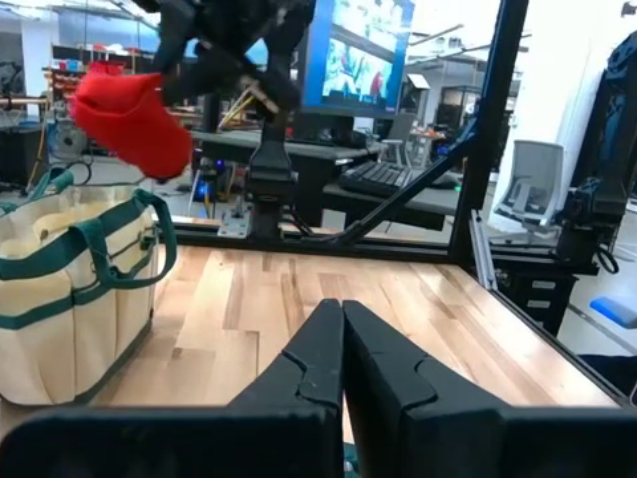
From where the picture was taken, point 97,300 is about 0.321 m away.
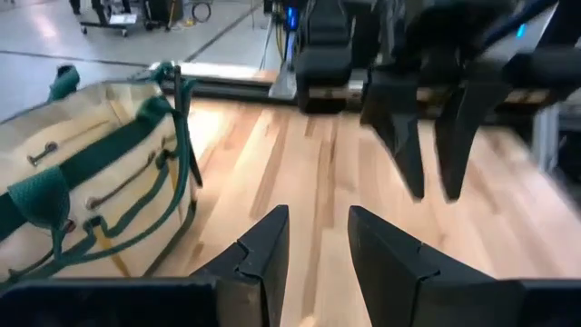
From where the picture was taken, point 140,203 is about 0.235 m away.
